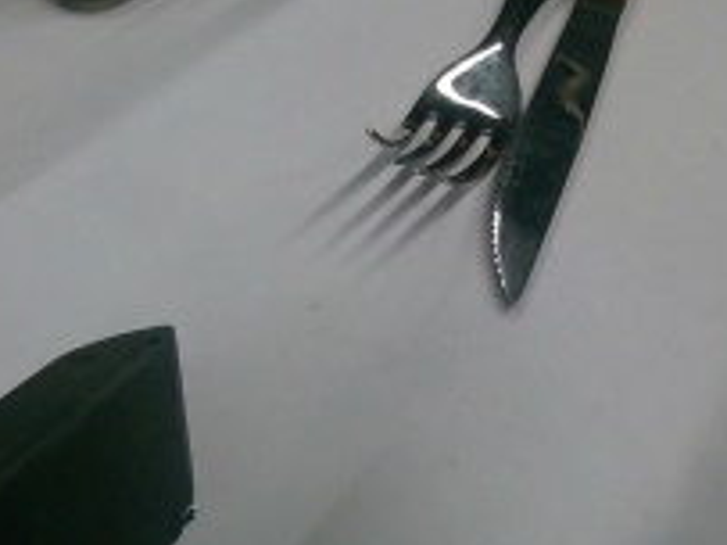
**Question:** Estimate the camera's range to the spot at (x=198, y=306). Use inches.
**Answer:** 6.0 in.

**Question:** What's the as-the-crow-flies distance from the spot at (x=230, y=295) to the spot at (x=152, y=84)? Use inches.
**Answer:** 2.6 in.

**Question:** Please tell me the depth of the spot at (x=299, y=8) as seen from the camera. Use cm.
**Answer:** 21.3 cm.

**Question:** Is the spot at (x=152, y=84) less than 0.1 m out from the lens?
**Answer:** No.

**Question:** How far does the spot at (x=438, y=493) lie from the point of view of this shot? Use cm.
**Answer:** 12.7 cm.

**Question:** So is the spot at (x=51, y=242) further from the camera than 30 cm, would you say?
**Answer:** No.

